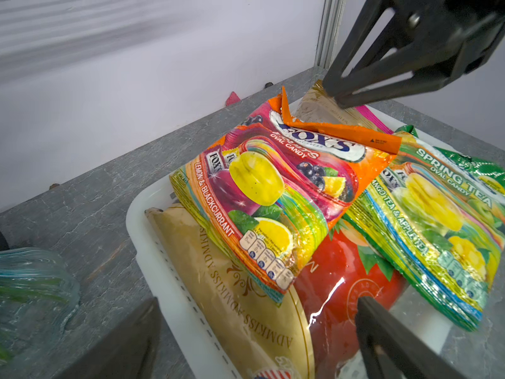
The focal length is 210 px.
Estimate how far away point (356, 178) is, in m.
0.167
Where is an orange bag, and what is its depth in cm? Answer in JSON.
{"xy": [277, 183], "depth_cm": 16.2}
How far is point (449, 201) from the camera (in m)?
0.190
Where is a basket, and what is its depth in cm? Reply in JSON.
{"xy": [133, 226], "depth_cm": 20.5}
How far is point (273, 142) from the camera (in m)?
0.181
